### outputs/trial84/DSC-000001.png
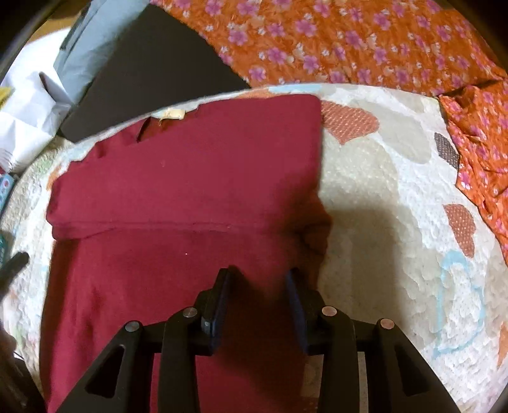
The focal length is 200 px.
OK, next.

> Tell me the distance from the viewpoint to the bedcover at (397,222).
13.2 cm
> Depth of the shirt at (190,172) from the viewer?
15.2 cm
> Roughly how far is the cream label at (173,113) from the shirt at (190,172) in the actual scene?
16.0 cm
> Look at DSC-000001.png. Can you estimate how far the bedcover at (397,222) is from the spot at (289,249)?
9.7 cm
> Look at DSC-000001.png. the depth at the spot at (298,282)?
10.0 cm
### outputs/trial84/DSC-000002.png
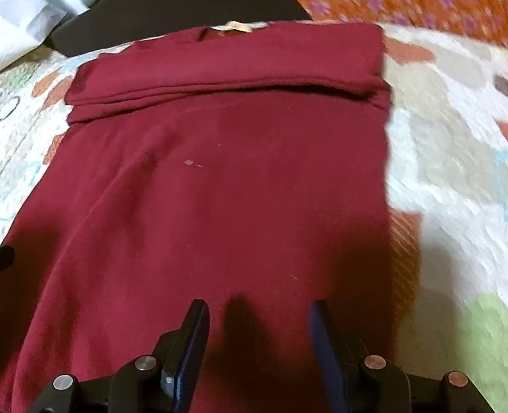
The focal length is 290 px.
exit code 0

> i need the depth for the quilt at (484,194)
17.8 cm
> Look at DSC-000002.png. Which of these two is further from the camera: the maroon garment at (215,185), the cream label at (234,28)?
the cream label
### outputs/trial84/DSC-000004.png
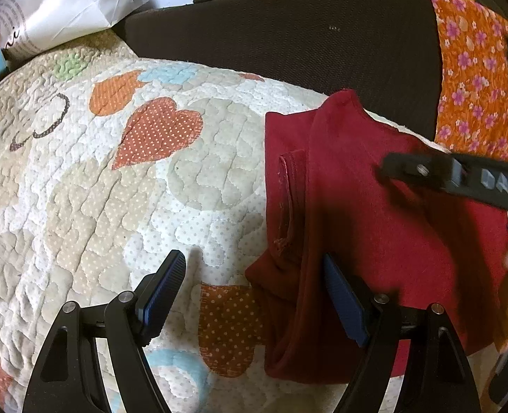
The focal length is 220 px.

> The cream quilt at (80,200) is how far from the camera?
13.5 cm
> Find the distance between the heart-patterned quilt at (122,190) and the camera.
14.8 cm
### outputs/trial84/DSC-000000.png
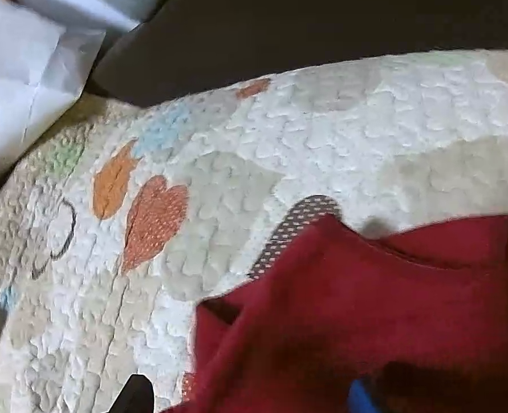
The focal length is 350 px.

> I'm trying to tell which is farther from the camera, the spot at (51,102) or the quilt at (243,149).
the spot at (51,102)
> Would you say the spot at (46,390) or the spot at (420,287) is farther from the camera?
the spot at (46,390)
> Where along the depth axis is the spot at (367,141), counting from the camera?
22.9 cm
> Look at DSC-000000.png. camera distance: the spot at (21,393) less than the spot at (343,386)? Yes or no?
no
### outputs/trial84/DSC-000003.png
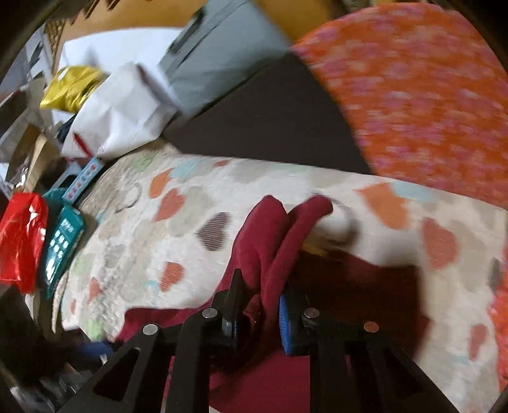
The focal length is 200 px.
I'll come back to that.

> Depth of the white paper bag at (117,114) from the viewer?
45.9 cm
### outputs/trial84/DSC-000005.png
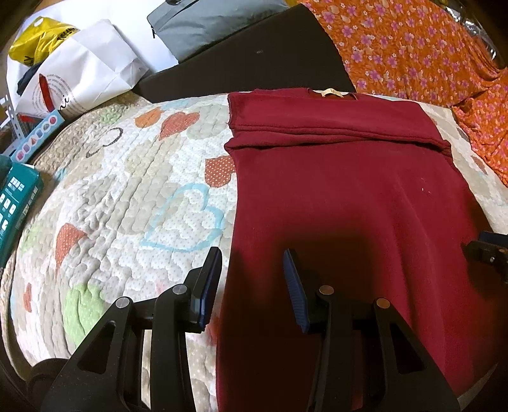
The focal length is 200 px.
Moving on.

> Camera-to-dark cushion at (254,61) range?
39.8 cm
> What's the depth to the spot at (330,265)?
13.1 cm
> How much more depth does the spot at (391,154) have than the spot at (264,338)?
9.6 cm
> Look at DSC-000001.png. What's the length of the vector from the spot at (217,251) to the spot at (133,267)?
7.4 cm
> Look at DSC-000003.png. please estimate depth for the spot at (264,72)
29.4 cm
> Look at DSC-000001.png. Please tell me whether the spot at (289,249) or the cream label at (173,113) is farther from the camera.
the cream label at (173,113)
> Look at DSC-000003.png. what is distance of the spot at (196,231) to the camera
37.3 cm
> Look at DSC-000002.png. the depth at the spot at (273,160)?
20.2 cm
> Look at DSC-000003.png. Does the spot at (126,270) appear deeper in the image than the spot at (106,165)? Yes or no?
no
